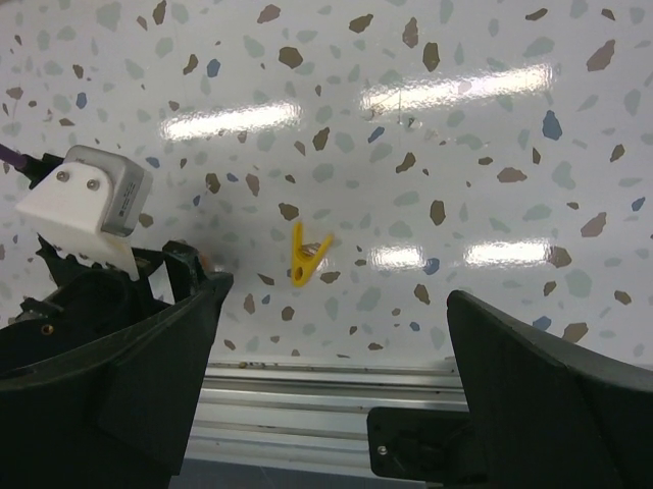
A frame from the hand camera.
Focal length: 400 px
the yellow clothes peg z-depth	35 centimeters.
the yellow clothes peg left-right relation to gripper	Left.
